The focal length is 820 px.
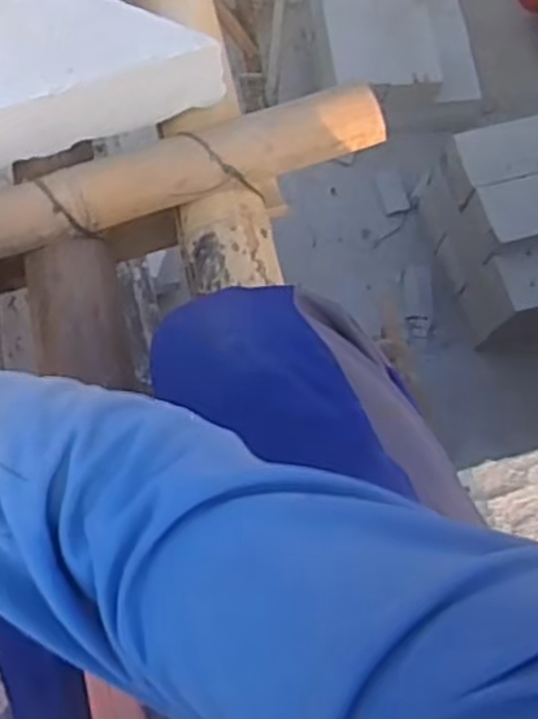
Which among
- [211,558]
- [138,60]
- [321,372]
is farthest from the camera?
[138,60]

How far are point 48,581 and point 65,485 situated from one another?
0.106ft

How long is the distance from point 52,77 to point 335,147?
0.251 metres

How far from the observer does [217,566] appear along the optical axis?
0.862 feet

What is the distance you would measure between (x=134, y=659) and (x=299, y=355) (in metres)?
0.311

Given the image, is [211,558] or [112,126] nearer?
[211,558]

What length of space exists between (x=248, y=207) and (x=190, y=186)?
5.7 centimetres

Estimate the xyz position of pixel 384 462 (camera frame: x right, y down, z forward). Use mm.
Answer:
(71, 61, 523)

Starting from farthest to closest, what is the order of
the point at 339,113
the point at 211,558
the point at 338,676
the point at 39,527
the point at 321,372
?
the point at 339,113, the point at 321,372, the point at 39,527, the point at 211,558, the point at 338,676

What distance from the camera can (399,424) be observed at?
57.6cm

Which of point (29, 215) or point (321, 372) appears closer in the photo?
point (321, 372)

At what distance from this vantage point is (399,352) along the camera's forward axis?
62.09 inches

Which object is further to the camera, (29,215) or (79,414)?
(29,215)

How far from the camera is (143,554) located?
280 millimetres

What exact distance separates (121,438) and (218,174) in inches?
17.43

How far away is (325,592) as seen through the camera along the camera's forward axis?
24.1cm

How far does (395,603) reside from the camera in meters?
0.228

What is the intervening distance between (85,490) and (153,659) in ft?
0.201

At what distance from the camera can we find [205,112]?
2.454 ft

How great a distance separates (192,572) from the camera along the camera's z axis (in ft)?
0.873

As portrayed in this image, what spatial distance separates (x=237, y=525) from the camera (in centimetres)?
27.0

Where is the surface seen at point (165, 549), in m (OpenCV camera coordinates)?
(-0.033, 0.060, 0.276)

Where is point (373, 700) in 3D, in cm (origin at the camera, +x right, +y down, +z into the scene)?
(2.6, 8.4, 22.0)
